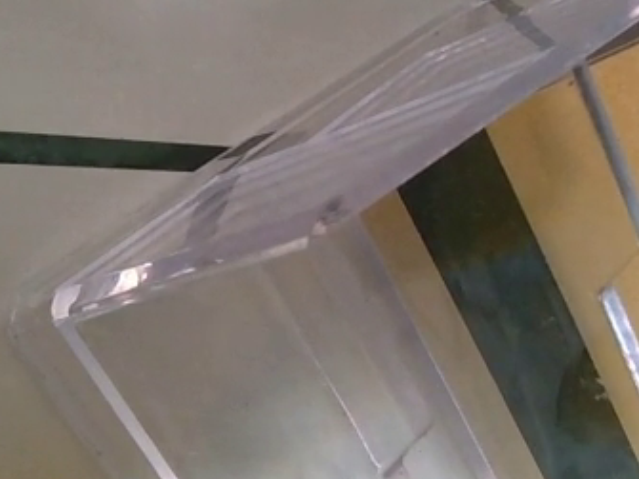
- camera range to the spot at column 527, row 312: 3.8 inches
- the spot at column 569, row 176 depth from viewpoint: 3.5 inches
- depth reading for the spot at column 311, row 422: 4.6 inches
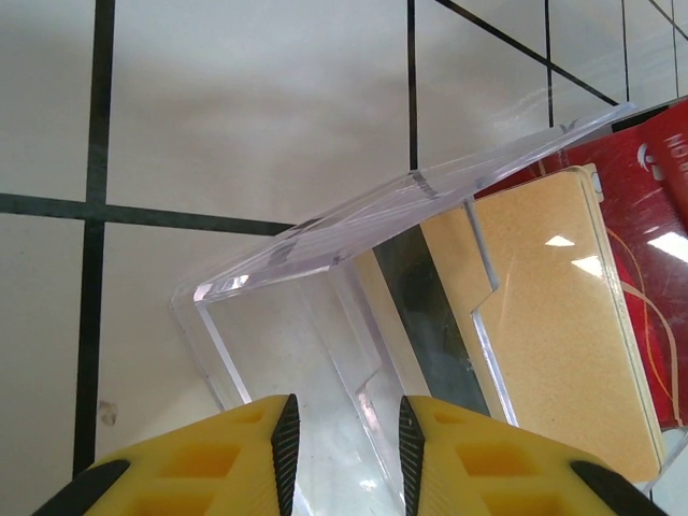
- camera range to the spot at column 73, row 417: 3.5 inches
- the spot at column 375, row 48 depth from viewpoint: 5.8 inches
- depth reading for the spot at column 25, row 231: 3.4 inches
